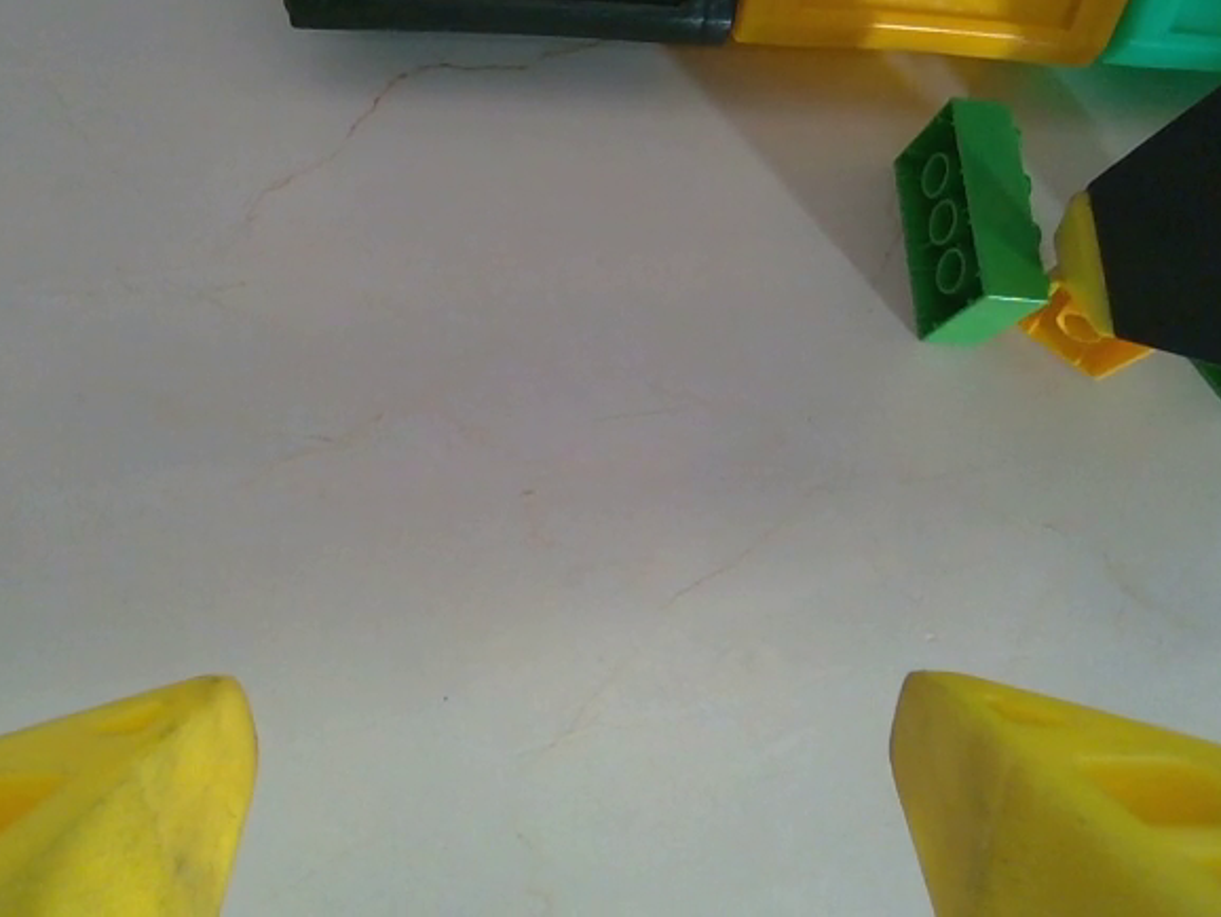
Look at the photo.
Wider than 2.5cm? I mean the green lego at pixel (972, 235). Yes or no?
Yes.

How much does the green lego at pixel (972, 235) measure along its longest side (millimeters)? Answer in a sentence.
Tip to tip, the green lego at pixel (972, 235) measures about 69mm.

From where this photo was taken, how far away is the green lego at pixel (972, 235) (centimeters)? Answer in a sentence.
The green lego at pixel (972, 235) sits 22.4cm from the camera.

